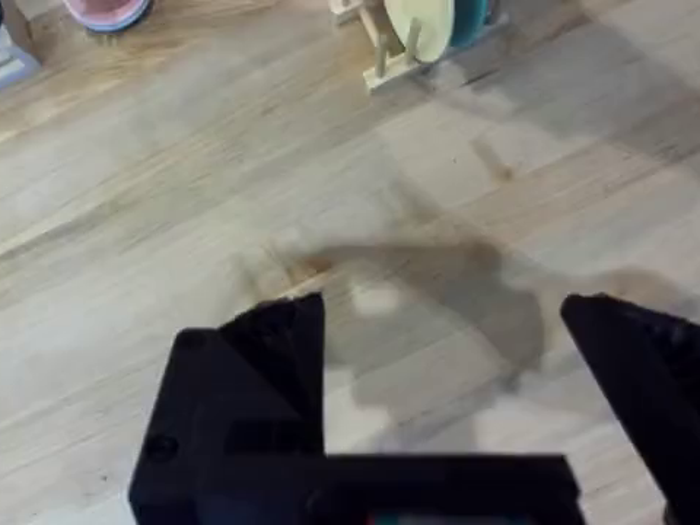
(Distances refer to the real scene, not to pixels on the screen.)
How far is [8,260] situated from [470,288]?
0.397 meters

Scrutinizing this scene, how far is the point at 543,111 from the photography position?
0.448 meters

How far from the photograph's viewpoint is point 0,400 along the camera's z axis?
440 mm

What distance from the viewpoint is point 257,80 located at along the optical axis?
0.456 meters

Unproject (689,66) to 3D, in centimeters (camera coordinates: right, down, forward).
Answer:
(27.6, -16.0, 44.8)

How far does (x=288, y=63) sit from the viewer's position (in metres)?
0.457

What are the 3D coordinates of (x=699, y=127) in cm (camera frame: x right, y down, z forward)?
(28.1, -10.9, 44.4)

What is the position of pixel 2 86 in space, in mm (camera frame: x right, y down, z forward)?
(-310, -157, 461)

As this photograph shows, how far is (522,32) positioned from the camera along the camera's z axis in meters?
0.453

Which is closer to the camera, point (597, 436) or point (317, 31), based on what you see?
point (597, 436)

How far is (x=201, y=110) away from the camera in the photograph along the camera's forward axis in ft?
1.494

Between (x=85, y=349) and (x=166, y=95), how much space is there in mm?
230

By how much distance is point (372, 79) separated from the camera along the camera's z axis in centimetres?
44.1

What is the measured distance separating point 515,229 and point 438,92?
0.131 meters

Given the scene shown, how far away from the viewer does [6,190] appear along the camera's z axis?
454 millimetres

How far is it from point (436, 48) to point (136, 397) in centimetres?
36.4

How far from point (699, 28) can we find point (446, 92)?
0.687ft

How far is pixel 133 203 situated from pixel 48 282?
100 mm

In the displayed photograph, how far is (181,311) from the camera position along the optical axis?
1.451 ft
